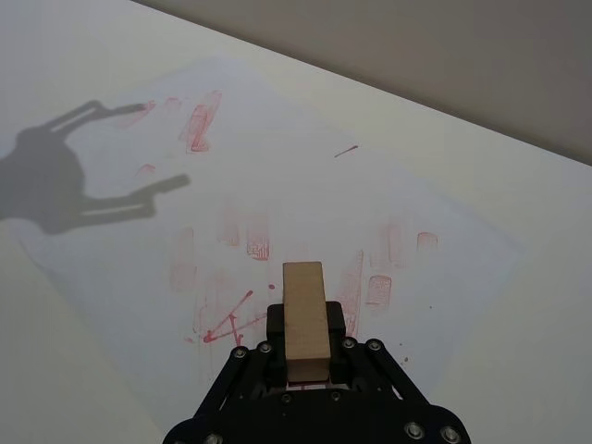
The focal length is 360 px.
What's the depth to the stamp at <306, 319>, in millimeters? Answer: 152 mm
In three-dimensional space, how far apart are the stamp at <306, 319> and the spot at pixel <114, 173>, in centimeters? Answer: 15.8 cm
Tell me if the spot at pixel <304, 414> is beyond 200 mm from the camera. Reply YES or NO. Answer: NO
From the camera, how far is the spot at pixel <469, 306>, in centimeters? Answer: 19.8 cm
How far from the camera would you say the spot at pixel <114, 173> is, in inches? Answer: 8.9 in
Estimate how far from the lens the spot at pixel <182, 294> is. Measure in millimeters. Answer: 193 mm
